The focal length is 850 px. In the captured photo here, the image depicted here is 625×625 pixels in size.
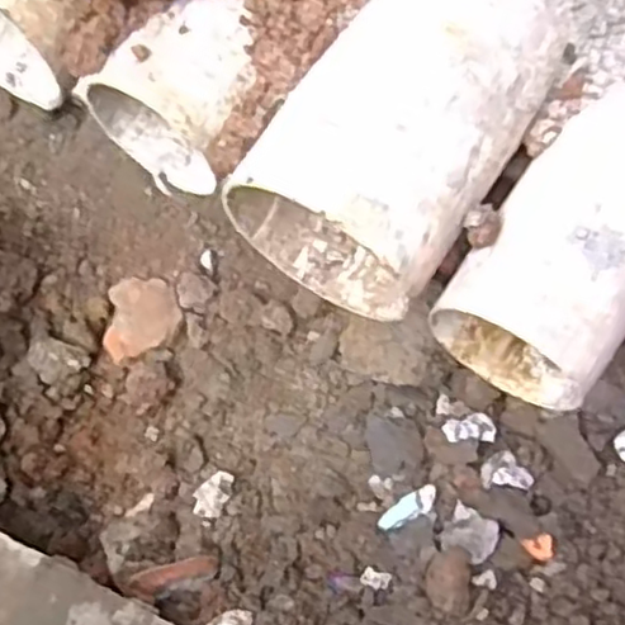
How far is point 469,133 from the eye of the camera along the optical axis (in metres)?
0.427

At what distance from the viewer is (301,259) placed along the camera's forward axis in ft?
1.660

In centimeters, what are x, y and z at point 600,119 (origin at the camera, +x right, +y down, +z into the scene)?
(14.6, -9.7, 45.7)

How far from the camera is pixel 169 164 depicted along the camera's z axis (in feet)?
1.715

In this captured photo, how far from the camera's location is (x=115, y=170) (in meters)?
0.793

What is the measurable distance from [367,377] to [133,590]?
238 millimetres

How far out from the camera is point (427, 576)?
57.7cm

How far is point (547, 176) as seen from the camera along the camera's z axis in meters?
0.456

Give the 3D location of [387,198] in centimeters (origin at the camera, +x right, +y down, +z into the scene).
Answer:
(3.4, -5.2, 40.6)

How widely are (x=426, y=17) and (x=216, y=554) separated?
0.396 metres

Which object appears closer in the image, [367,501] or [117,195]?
[367,501]

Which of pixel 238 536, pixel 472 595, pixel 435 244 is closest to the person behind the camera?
pixel 435 244

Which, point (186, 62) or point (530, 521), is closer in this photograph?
point (186, 62)

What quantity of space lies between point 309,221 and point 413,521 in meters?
0.236

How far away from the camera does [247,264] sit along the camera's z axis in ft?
2.498

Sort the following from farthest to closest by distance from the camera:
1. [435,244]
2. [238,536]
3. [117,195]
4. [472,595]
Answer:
[117,195] → [238,536] → [472,595] → [435,244]

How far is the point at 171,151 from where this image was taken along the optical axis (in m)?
0.524

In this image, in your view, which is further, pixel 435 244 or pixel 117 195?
pixel 117 195

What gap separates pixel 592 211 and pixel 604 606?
0.317 metres

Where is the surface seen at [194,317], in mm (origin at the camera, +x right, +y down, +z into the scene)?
(-104, 5, 742)

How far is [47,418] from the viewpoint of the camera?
0.755 m

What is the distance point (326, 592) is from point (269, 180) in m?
0.313

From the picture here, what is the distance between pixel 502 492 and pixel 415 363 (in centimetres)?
11.2
